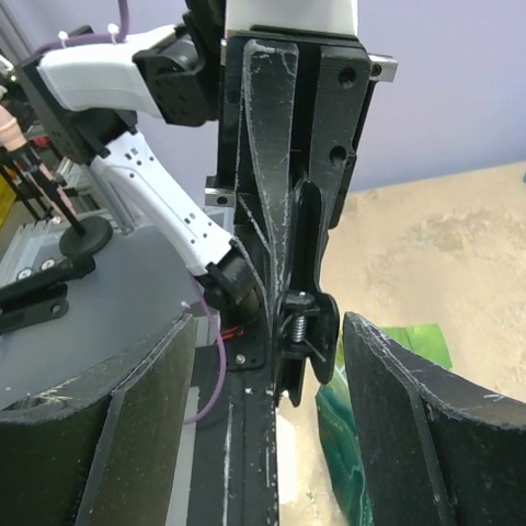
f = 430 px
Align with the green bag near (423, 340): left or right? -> Right.
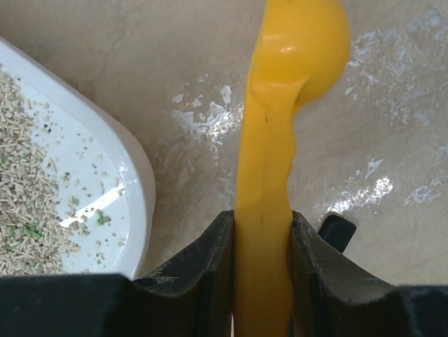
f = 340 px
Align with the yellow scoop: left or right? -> Right.
